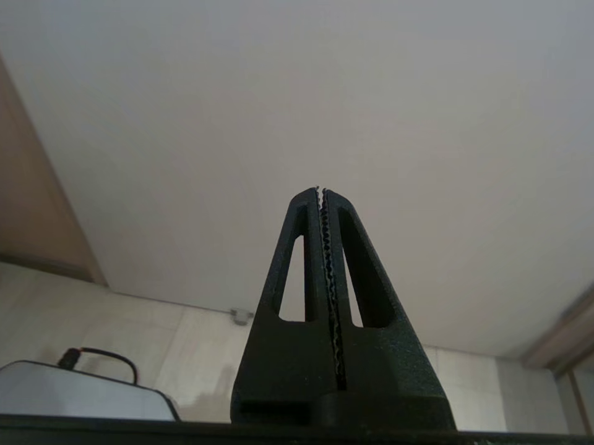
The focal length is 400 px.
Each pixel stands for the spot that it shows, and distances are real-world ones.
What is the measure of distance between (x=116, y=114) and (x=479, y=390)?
85.5cm

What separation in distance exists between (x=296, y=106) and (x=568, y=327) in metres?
0.64

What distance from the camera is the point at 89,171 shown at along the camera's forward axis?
0.66 metres

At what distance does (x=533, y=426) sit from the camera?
812mm

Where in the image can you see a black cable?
(70, 358)

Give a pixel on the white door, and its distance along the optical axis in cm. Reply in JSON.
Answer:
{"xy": [316, 93], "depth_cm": 48.2}

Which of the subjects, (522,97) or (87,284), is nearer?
(522,97)

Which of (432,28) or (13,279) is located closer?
(432,28)

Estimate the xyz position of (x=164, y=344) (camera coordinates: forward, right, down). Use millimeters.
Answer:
(869, -294, 271)

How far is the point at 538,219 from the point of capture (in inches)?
22.40

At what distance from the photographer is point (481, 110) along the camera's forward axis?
0.46m

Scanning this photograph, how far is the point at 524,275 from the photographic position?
660mm

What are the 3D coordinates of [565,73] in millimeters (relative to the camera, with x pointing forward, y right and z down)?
(420, 278, -154)

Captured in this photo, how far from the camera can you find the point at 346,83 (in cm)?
46.6

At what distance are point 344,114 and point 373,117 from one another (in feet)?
0.12

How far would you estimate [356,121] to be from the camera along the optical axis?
501 millimetres

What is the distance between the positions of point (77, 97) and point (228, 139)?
0.739ft

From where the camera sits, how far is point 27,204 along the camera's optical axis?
31.93 inches

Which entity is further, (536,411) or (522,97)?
(536,411)
